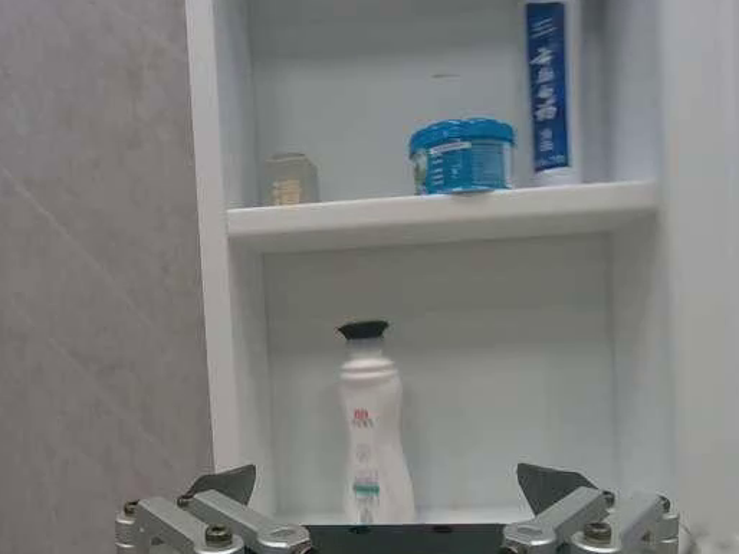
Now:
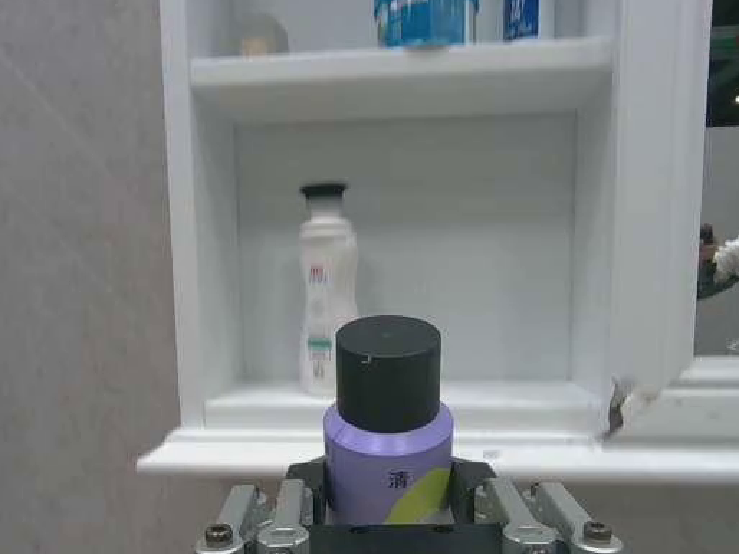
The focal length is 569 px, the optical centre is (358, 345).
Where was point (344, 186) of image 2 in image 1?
[385, 325]
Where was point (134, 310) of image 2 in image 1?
[159, 442]
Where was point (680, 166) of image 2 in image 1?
[738, 307]
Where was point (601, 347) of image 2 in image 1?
[665, 487]
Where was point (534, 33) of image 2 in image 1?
[566, 166]
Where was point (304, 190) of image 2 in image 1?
[343, 330]
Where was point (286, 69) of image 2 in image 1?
[326, 216]
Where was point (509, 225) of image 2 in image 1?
[548, 346]
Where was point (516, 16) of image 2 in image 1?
[546, 147]
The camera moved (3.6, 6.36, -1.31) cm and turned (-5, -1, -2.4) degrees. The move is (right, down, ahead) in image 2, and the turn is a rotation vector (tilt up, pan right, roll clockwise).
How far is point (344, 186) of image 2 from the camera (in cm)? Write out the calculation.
Same point in image 1: (385, 325)
Lens distortion: small
Without the rotation = (385, 325) rotated by (5, 1, 2.4) degrees = (397, 276)
Parallax in y = 276 − 186 = 90 px
Pixels from centre = 276 − 345 = -69 px
Depth = (focal length × move down − pixels from centre × move ahead) / parallax = (569 × 6.36 − (-69) × (-1.31)) / 90 = (3618.84 − 90.39) / 90 = 3528.45 / 90 = 39.2 cm
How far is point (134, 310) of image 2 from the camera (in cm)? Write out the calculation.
Same point in image 1: (159, 442)
Lens distortion: small
Without the rotation = (159, 442) rotated by (5, 1, 2.4) degrees = (169, 383)
Parallax in y = 383 − 310 = 73 px
Pixels from centre = 383 − 345 = 38 px
Depth = (focal length × move down − pixels from centre × move ahead) / parallax = (569 × 6.36 − 38 × (-1.31)) / 73 = (3618.84 − (-49.78)) / 73 = 3668.62 / 73 = 50.3 cm
